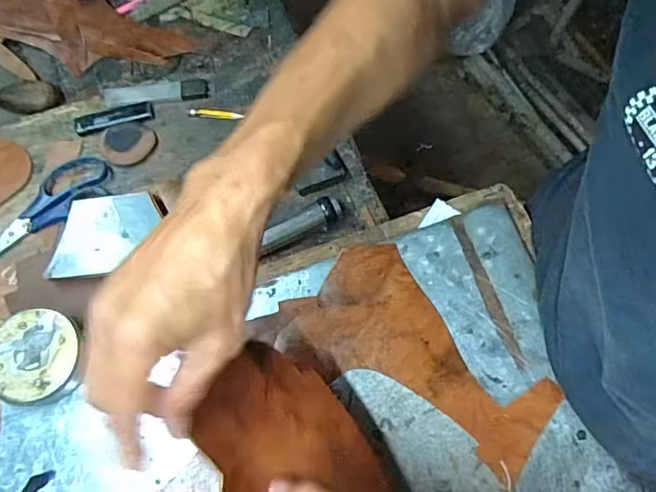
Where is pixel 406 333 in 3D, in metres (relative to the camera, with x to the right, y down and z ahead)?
(0.066, 0.073, 0.421)

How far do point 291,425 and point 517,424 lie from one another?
18.8 centimetres

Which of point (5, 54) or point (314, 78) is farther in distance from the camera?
point (5, 54)

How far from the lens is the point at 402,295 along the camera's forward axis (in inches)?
17.06

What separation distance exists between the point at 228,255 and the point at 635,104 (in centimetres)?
21.6

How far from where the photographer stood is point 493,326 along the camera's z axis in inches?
16.75

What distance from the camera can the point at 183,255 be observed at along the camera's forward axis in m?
0.247

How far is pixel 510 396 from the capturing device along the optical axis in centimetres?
40.5

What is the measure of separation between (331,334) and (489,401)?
0.138m

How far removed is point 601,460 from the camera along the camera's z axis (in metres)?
0.387

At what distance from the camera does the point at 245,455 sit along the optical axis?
306mm

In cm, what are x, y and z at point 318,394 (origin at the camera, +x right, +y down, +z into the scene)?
(-0.7, 10.5, 35.5)

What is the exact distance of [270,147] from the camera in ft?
0.894

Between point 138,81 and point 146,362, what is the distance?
1.467ft

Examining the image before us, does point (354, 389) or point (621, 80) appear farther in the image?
point (354, 389)

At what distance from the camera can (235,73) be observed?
575 mm

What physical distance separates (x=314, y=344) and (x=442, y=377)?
0.109m

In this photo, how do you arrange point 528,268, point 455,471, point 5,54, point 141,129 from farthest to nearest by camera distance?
1. point 5,54
2. point 141,129
3. point 528,268
4. point 455,471

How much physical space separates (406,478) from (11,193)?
18.45 inches

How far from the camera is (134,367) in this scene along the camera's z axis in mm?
234

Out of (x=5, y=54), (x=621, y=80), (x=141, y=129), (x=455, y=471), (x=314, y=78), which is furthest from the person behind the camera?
(x=5, y=54)

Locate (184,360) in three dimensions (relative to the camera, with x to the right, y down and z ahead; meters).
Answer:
(-0.074, 0.059, 0.259)

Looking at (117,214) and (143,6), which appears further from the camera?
(143,6)
